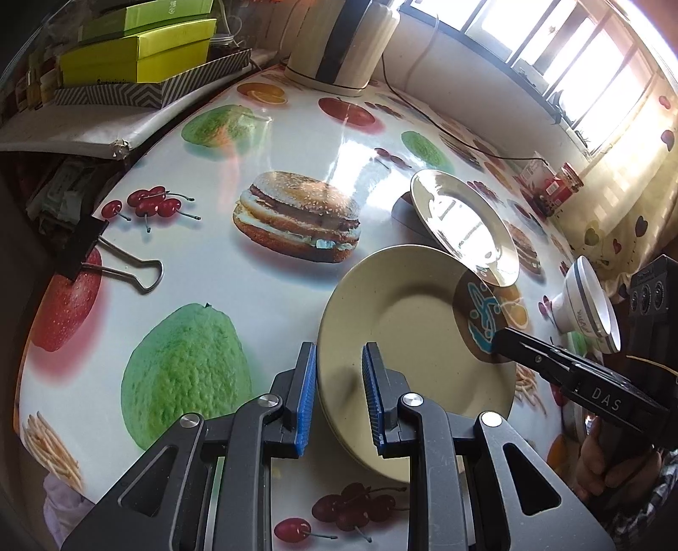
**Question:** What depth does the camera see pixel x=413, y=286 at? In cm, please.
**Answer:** 16.2 centimetres

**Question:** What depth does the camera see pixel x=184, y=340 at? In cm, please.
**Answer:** 12.1 centimetres

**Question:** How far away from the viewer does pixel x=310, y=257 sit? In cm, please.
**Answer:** 17.2 centimetres

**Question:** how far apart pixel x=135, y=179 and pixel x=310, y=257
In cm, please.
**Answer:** 16.2 centimetres

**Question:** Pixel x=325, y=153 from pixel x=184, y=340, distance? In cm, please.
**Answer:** 20.7 centimetres

